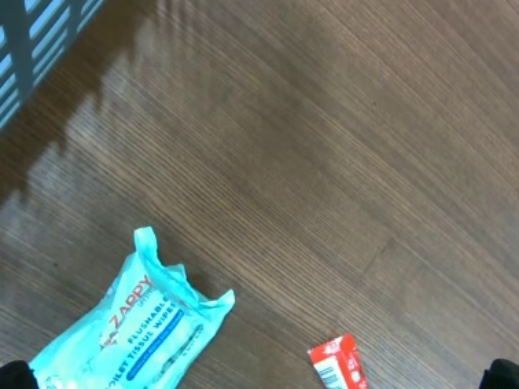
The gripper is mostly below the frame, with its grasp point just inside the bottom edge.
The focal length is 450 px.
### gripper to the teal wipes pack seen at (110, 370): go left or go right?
Left.

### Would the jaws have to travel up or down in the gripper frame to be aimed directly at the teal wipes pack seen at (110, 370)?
Down.

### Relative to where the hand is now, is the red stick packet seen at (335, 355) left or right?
Right.

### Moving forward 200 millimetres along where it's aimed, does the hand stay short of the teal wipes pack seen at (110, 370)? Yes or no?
No.

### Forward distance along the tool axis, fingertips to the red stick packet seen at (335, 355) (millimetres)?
About 181 millimetres.

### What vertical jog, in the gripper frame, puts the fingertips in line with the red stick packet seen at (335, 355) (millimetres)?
Down 155 millimetres.

